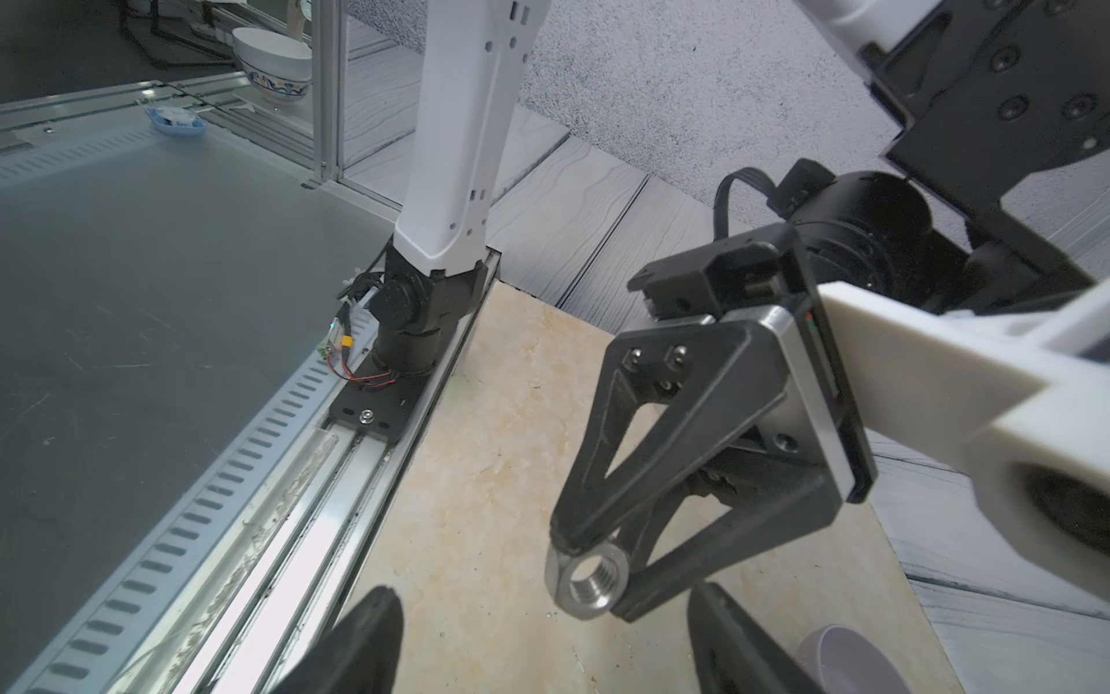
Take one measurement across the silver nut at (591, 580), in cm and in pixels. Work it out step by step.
Actual span ~ 2.7 cm
Edges: (546, 585), (627, 577)
Span in the image = sqrt((627 - 546)**2 + (585 - 577)**2) = 81 px
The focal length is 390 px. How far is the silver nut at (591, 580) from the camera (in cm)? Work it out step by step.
Depth = focal length * actual span / span in the image = 390 * 2.7 / 81 = 13.0 cm
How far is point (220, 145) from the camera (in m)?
0.550
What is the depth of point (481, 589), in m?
0.325
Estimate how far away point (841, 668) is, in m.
0.373
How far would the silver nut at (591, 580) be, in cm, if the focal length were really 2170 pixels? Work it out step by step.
Depth = focal length * actual span / span in the image = 2170 * 2.7 / 81 = 72.3 cm
